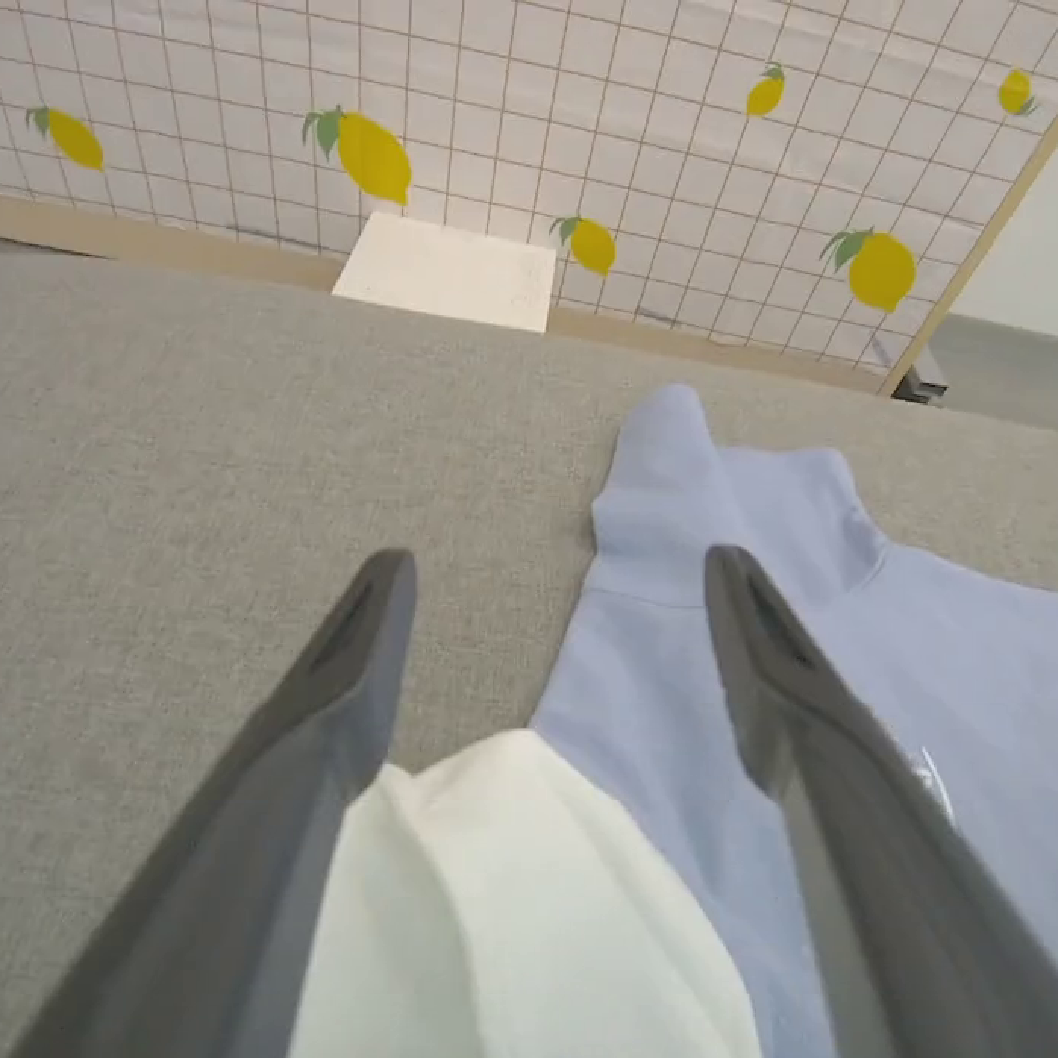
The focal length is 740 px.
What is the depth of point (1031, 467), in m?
0.392
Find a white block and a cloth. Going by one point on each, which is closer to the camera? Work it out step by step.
White block: pixel (423, 267), depth ~ 80.5 cm
Cloth: pixel (517, 967), depth ~ 19.1 cm
Compare the depths: 19.1 < 80.5
Answer: cloth
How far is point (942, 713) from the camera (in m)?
0.268
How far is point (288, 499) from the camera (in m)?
0.285
